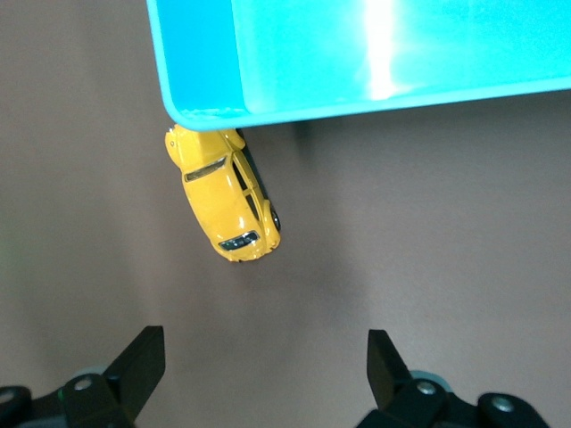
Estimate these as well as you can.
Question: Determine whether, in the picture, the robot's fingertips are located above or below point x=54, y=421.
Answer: In the picture, the robot's fingertips are above point x=54, y=421.

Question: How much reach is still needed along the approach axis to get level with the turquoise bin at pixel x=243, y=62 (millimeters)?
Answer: That'd be 74 millimetres.

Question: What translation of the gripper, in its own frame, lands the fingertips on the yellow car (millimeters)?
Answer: It's 24 millimetres to the left, 63 millimetres up and 60 millimetres forward.

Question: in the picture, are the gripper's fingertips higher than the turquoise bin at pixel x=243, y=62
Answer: No.

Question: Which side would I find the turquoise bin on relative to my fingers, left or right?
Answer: Left!

